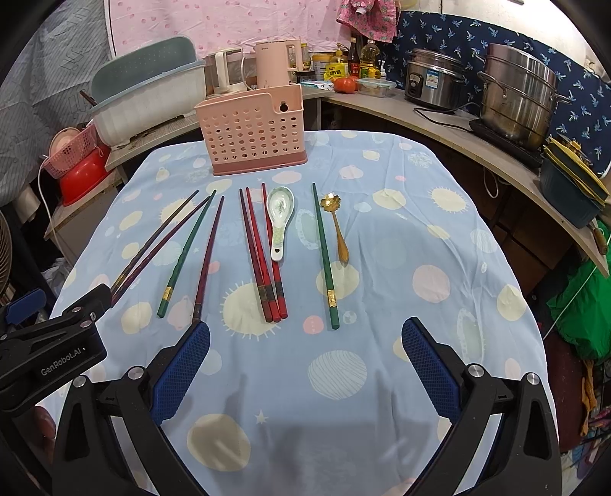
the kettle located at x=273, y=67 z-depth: 714 mm
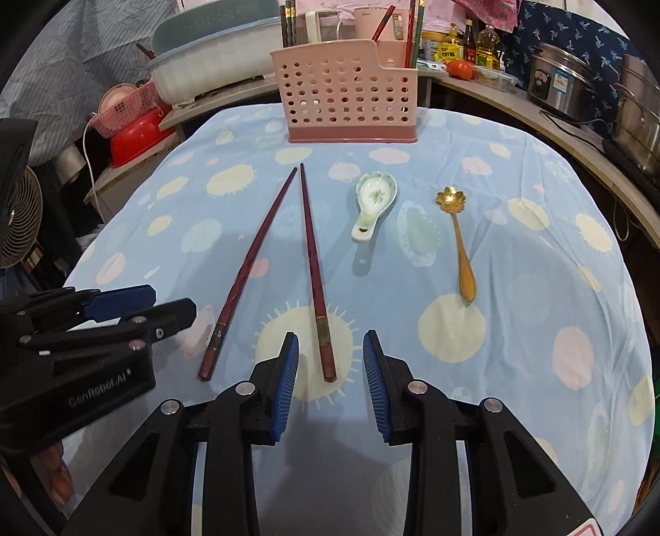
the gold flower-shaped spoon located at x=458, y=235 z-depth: 190 mm
